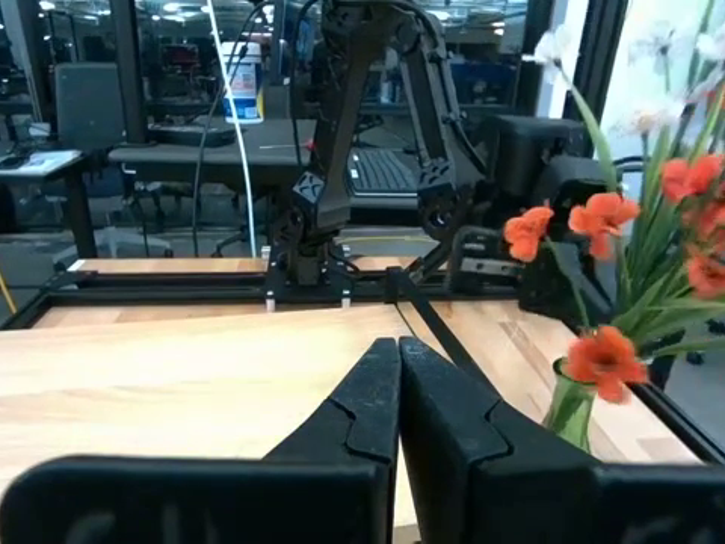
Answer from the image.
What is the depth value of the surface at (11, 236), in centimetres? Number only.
336
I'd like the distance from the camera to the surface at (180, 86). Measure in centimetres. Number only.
326
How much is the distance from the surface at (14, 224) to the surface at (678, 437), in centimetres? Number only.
407
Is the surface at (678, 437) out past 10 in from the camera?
yep
